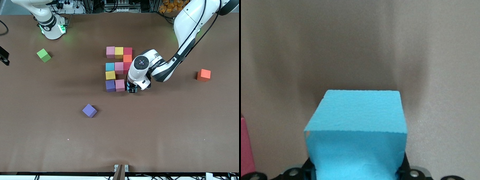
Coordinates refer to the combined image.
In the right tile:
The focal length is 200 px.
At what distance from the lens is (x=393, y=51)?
16.3 centimetres

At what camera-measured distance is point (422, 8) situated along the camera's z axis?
0.151 meters

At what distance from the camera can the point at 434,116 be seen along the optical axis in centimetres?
17.4

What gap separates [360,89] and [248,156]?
127mm

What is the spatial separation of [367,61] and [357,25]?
29mm

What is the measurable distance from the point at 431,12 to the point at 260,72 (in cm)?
15.0

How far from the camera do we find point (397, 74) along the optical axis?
16.7cm

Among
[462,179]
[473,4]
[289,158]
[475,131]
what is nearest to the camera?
[462,179]

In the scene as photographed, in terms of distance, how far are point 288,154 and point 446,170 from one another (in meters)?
0.151

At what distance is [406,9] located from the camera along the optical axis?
0.152m

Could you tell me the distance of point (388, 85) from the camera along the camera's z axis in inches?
6.73

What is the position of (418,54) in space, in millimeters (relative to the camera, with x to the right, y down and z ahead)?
(46, -29, 161)

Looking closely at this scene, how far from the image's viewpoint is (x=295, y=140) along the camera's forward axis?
196 mm

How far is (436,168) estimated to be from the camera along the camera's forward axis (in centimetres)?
18.8

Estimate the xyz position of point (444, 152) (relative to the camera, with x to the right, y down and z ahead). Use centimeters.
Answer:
(7.7, 5.7, 18.2)

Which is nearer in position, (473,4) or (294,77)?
(473,4)

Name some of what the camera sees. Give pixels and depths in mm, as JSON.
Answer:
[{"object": "light blue block", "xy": [355, 140], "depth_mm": 116}]

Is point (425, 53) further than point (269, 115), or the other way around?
point (269, 115)
